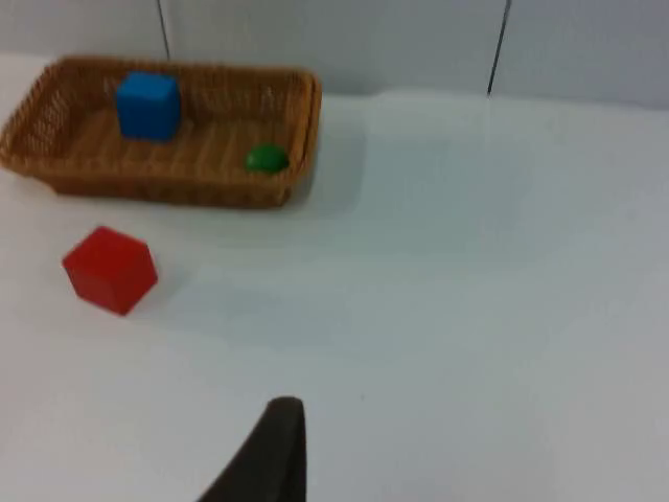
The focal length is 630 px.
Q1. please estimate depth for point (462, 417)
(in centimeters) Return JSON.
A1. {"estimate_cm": 47.1}

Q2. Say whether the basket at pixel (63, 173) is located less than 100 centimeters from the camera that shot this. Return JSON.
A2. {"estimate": true}

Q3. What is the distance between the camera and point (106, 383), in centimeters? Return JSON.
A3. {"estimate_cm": 49.2}

